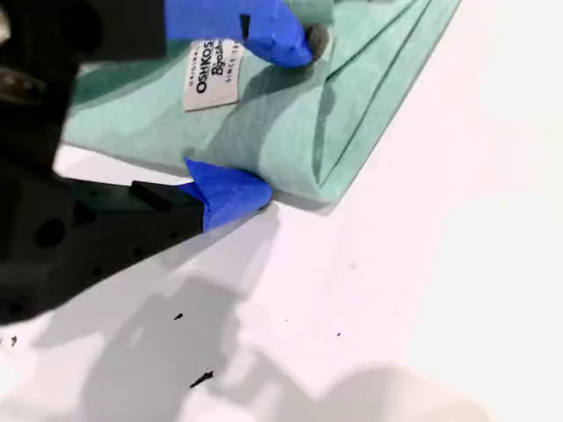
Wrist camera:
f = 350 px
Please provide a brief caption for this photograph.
A black gripper with blue-covered fingertips holds a folded mint-green cloth item.
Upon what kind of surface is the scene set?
The scene is set on a plain white surface with a few small dark marks.
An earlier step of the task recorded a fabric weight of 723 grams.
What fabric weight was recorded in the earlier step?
723 grams
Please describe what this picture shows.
The picture shows a black robotic gripper with blue fingertips at a light green fabric item bearing an OshKosh B'gosh label, on a white surface marked with small dark spots and shadows.
How far does the spot at x=437, y=338 lie from the point of view of this shot in inches?
approx. 2.7 in
